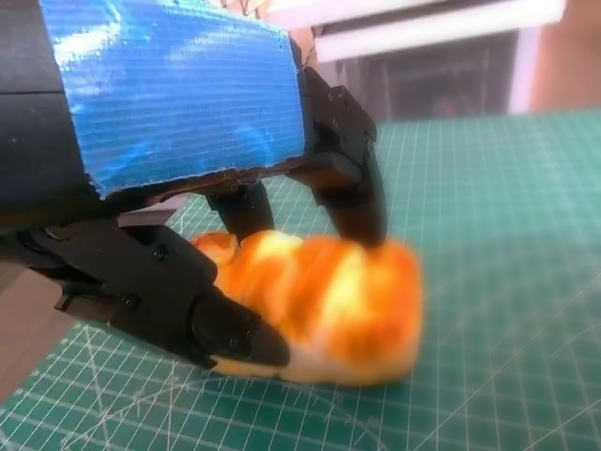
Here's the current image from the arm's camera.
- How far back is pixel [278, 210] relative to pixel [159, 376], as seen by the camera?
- 9.5cm.
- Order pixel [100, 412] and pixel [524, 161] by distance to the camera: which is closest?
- Pixel [100, 412].
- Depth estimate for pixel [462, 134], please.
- 29.6cm.
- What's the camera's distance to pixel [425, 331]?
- 16.1cm.
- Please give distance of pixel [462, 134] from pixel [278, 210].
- 16.2cm.
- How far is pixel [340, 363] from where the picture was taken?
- 13.8cm.
